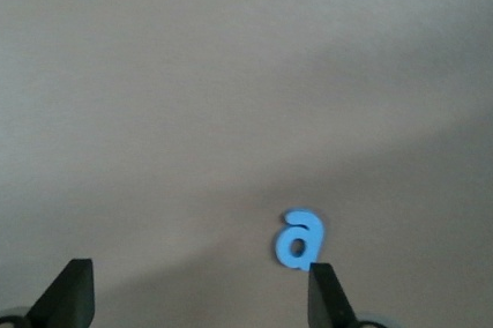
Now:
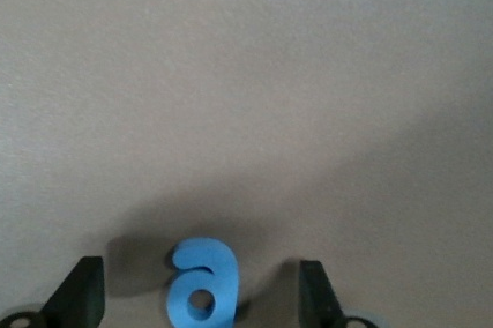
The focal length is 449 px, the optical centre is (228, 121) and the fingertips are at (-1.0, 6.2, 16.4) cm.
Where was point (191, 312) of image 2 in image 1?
[290, 251]
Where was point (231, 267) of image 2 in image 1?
[320, 228]
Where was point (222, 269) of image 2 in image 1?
[314, 228]
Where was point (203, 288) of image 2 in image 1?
[300, 238]
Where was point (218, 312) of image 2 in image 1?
[308, 254]
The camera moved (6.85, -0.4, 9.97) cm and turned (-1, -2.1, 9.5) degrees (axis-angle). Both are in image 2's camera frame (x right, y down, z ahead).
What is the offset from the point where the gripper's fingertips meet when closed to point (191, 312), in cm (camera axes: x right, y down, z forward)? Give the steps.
Same point in image 1: (290, 251)
Lens distortion: small
Without the rotation = (290, 251) rotated by (1, 2.1, -9.5) degrees = (327, 230)
Parallax in x = 327 − 191 = 136 px
Pixels from centre = 327 − 228 = 99 px
Depth = (focal length × move right − pixels from centre × move ahead) ÷ parallax = (449 × 6.85 − 99 × 9.97) ÷ 136 = (3075.65 − 987.03) ÷ 136 = 2088.62 ÷ 136 = 15.4 cm
Right of the camera = (x − centre x) × depth ÷ focal length = (191 − 228) × 15.4 ÷ 449 = -1.3 cm
Down from the camera = (y − centre y) × depth ÷ focal length = (312 − 121) × 15.4 ÷ 449 = 6.6 cm
From the fingertips = (right, down, depth) − fingertips = (-1.3, 6.6, 15.4) − (-1.0, 6.2, 16.4) = (-0.3, 0.4, -1.0) cm
If I closed now, would that point be between the fingertips? yes
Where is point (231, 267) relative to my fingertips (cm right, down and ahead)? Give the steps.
Same point in image 1: (320, 228)
Lens distortion: small
Without the rotation = (320, 228) rotated by (1, 2.1, -9.5) degrees = (353, 203)
Parallax in x = 353 − 231 = 122 px
Pixels from centre = 353 − 228 = 125 px
Depth = (focal length × move right − pixels from centre × move ahead) ÷ parallax = (449 × 6.85 − 125 × 9.97) ÷ 122 = (3075.65 − 1246.25) ÷ 122 = 1829.4 ÷ 122 = 15.0 cm
Right of the camera = (x − centre x) × depth ÷ focal length = (231 − 228) × 15.0 ÷ 449 = 0.1 cm
Down from the camera = (y − centre y) × depth ÷ focal length = (267 − 121) × 15.0 ÷ 449 = 4.9 cm
From the fingertips = (right, down, depth) − fingertips = (0.1, 4.9, 15.0) − (-1.0, 6.2, 16.4) = (1.1, -1.3, -1.4) cm
If I closed now, would that point be between the fingertips? maybe
